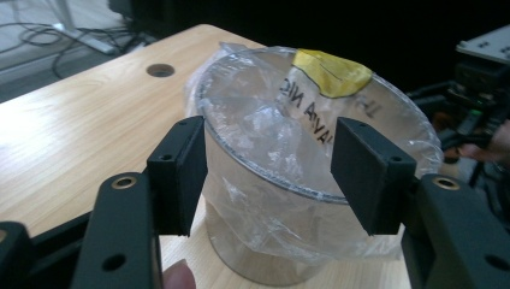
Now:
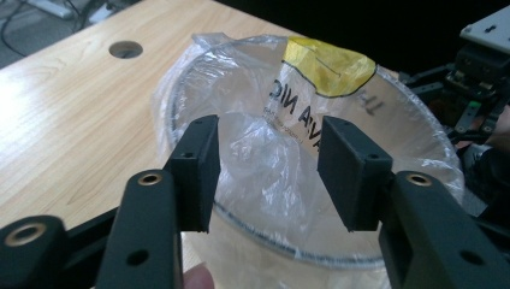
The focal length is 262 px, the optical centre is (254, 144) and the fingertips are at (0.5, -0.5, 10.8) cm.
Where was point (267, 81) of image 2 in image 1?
[278, 81]
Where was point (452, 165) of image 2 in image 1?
[439, 158]
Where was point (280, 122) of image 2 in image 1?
[288, 113]
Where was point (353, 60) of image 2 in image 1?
[352, 69]
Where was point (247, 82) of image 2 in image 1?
[261, 79]
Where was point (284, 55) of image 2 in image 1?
[293, 61]
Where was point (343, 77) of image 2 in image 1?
[344, 82]
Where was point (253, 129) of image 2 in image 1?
[263, 108]
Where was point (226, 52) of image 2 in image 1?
[246, 56]
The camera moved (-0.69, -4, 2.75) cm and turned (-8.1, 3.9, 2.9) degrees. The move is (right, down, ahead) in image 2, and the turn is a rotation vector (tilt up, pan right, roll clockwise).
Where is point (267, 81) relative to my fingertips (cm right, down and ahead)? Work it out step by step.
Match in image 1: (278, 81)
Lens distortion: small
With the camera's turn undone = (278, 81) rotated by (8.1, -3.9, -2.9) degrees = (256, 40)
Shift in y = 40 - 81 = -41 px
Pixels from centre = 40 - 144 = -104 px
Depth = (focal length × move down - pixels from centre × move ahead) / shift = (262 × (-4) - (-104) × 2.75) / (-41) = (-1048 - (-286)) / (-41) = -762 / (-41) = 18.6 cm
Right of the camera = (x - centre x) × depth / focal length = (267 - 254) × 18.6 / 262 = 0.9 cm
Down from the camera = (y - centre y) × depth / focal length = (81 - 144) × 18.6 / 262 = -4.5 cm
From the fingertips = (right, down, depth) - fingertips = (0.9, -4.5, 18.6) - (0.5, -0.5, 10.8) = (0.4, -4.0, 7.8) cm
Would the fingertips close on that exact spot? no
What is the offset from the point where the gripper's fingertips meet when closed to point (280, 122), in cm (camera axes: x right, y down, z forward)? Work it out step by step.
Match in image 1: (288, 113)
Lens distortion: small
With the camera's turn undone = (288, 113) rotated by (8.1, -3.9, -2.9) degrees = (268, 74)
Shift in y = 74 - 122 = -48 px
Pixels from centre = 74 - 144 = -70 px
Depth = (focal length × move down - pixels from centre × move ahead) / shift = (262 × (-4) - (-70) × 2.75) / (-48) = (-1048 - (-192.5)) / (-48) = -855.5 / (-48) = 17.8 cm
Right of the camera = (x - centre x) × depth / focal length = (280 - 254) × 17.8 / 262 = 1.8 cm
Down from the camera = (y - centre y) × depth / focal length = (122 - 144) × 17.8 / 262 = -1.5 cm
From the fingertips = (right, down, depth) - fingertips = (1.8, -1.5, 17.8) - (0.5, -0.5, 10.8) = (1.3, -1.0, 7.0) cm
Would the fingertips close on that exact spot? no
